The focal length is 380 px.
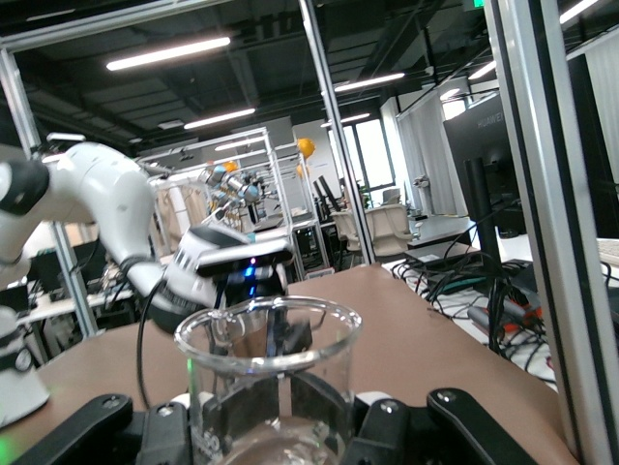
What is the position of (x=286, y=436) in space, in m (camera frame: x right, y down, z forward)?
(-0.006, 0.049, 0.091)

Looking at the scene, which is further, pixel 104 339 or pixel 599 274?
pixel 104 339

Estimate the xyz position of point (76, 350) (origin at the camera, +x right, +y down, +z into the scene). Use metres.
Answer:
(-0.835, 0.412, 1.317)

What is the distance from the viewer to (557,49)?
0.997 ft

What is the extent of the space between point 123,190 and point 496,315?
0.654 m

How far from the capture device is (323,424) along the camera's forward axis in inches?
3.79

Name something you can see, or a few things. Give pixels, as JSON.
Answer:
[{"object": "glass cup", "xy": [271, 372]}]

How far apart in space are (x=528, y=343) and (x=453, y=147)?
0.642m

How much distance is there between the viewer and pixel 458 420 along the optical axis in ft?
0.316

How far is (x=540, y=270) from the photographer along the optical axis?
34.9 centimetres

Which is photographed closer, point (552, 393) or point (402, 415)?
point (402, 415)

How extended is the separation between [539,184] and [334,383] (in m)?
0.306

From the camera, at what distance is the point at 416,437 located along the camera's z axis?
0.099 metres

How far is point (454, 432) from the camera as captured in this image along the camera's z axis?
9.5 centimetres

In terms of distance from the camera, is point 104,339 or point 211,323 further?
point 104,339

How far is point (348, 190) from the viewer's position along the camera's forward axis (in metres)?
1.494

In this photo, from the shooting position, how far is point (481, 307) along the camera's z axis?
0.772m

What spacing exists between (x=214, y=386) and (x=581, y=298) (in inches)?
13.56
